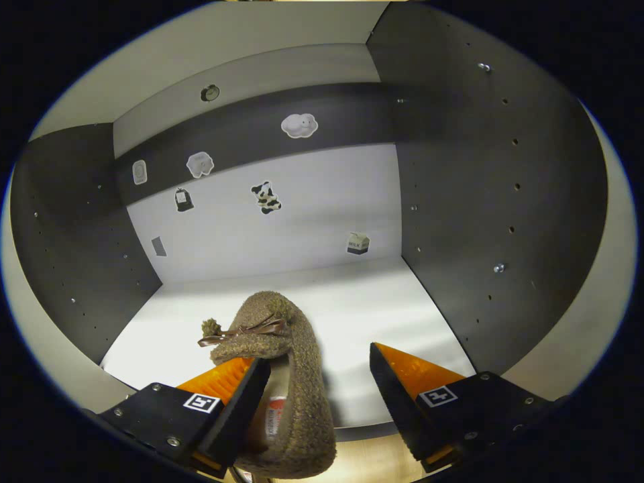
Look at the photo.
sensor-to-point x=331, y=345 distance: 20.6 centimeters
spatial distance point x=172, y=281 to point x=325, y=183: 37.4 centimeters
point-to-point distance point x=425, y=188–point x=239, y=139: 25.3 centimeters
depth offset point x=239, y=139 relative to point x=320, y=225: -7.3 centimeters
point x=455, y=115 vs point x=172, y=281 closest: point x=455, y=115
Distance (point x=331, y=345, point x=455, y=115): 27.8 centimeters
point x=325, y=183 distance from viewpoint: 28.9 centimeters
